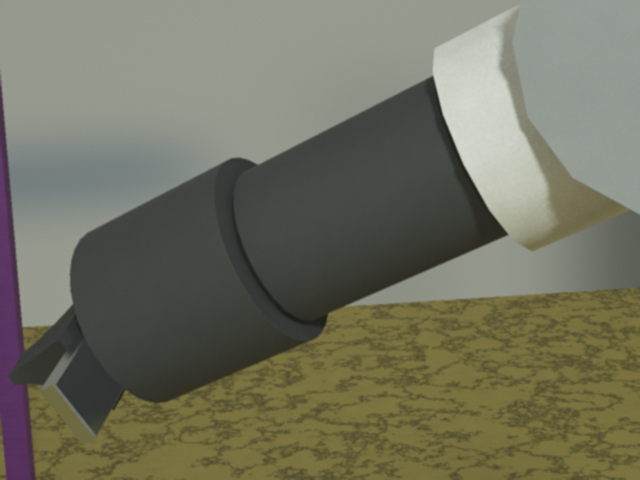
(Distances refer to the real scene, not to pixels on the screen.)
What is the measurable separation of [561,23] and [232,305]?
0.123 metres

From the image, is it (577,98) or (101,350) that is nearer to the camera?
(577,98)

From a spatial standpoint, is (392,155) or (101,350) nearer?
(392,155)

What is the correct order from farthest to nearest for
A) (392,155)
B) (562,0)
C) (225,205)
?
1. (225,205)
2. (392,155)
3. (562,0)

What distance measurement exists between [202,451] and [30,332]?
1.475 meters

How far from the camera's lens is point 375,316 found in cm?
434.9

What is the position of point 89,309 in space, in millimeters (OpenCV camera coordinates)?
(-70, 21, 353)

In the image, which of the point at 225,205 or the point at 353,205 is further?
the point at 225,205

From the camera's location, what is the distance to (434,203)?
315 millimetres

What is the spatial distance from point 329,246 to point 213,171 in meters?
0.048

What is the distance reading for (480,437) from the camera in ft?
10.110

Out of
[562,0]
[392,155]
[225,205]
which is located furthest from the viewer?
[225,205]

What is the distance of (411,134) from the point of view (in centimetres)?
31.6

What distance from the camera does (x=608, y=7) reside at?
273mm

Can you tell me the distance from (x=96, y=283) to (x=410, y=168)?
105 mm

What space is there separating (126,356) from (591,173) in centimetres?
15.2

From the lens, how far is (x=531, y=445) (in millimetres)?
3012

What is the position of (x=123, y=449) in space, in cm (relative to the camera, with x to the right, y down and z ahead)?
(-52.1, 55.6, 308.8)

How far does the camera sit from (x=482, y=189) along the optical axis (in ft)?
0.996

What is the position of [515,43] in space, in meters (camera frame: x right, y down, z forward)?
(0.048, -0.048, 0.287)

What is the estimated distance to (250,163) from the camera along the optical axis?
37.0 cm

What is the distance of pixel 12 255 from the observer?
255.9 cm

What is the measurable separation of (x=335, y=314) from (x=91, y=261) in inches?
159.53
